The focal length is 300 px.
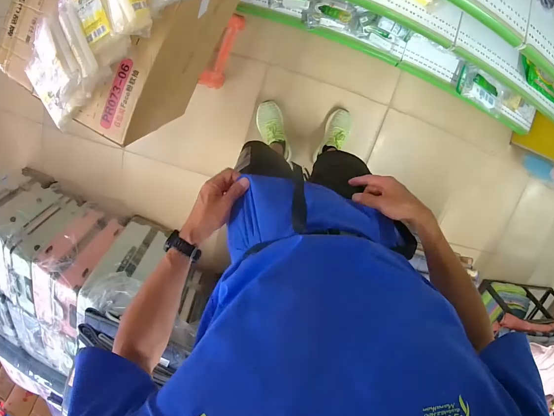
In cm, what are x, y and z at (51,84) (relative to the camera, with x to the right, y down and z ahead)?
(-41.3, -20.8, 40.2)

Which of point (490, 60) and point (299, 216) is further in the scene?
point (490, 60)

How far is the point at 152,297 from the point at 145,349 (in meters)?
0.09

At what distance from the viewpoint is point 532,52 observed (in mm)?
415

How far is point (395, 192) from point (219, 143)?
3.749ft

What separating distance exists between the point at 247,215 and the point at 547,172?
5.781ft

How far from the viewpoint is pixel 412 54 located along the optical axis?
1104 mm

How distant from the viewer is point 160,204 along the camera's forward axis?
1546mm

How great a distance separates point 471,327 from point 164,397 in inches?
15.67

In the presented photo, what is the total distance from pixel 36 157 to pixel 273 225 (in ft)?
6.25

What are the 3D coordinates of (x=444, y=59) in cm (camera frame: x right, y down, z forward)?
(76.4, -65.7, 110.0)

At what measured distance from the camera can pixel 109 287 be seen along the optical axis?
1.06m

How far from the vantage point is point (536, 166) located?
4.367ft

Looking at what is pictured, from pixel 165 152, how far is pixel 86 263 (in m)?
0.72

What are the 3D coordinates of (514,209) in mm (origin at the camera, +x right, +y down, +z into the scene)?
(1731, 66, 1719)

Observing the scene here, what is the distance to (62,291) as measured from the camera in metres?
1.04

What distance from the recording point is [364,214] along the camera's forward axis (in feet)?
1.62

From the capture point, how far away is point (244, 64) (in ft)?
4.17

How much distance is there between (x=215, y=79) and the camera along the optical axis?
1.18m
